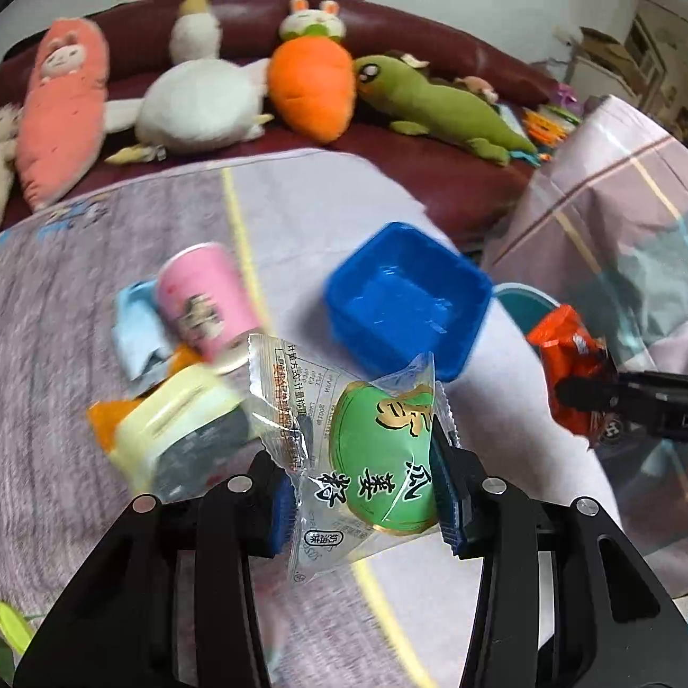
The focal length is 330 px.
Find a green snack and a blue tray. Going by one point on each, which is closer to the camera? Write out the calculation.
Green snack: at (373, 450), depth ~ 8.4 cm
Blue tray: at (405, 301), depth ~ 32.0 cm
Depths: 8.4 < 32.0
Closer: green snack
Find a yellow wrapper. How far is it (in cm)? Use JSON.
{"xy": [178, 417], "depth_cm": 16.6}
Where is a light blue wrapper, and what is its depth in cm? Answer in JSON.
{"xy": [135, 328], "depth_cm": 19.4}
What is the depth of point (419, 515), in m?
0.084
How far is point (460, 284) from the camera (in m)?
0.314
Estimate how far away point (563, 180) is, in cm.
43.6
